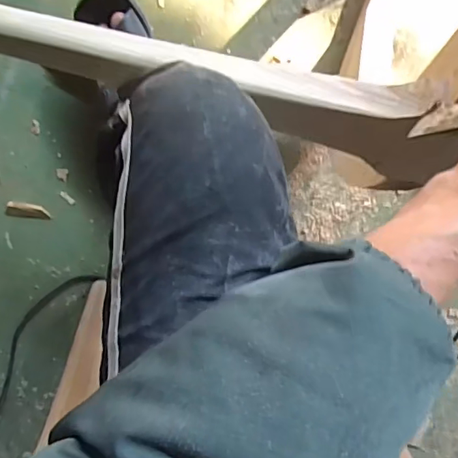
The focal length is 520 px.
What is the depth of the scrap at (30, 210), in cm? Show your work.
Edges: (5, 210), (51, 215)
Actual size ≈ 7.6 cm
Size in pixels = √((51 - 5)² + (215 - 210)²) = 46 px
Distance = focal length · actual size / size in pixels = 520 · 7.6 / 46 = 85.9 cm
